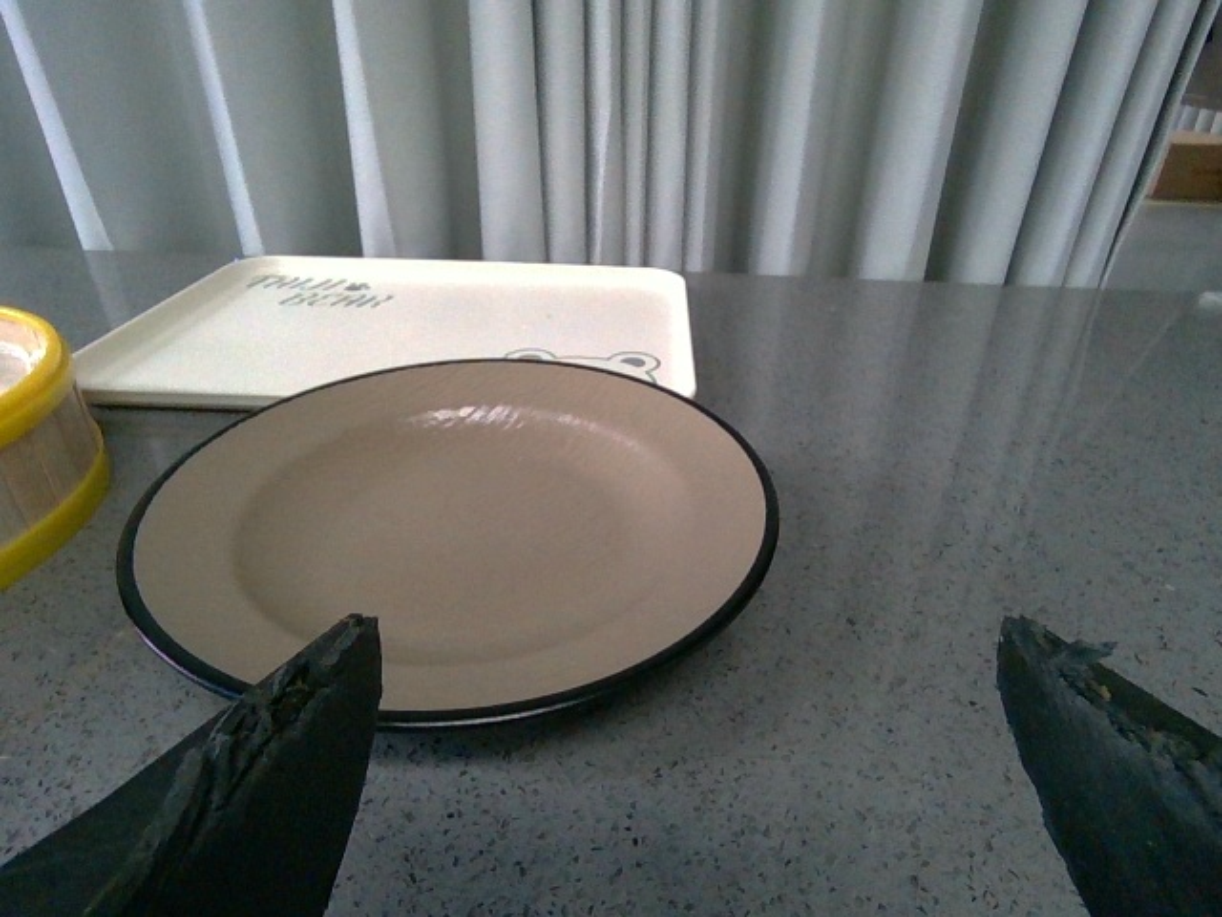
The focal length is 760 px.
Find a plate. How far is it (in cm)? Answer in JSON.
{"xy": [545, 526], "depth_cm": 30.3}
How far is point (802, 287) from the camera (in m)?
0.67
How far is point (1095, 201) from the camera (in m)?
0.64
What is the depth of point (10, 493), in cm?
29.6
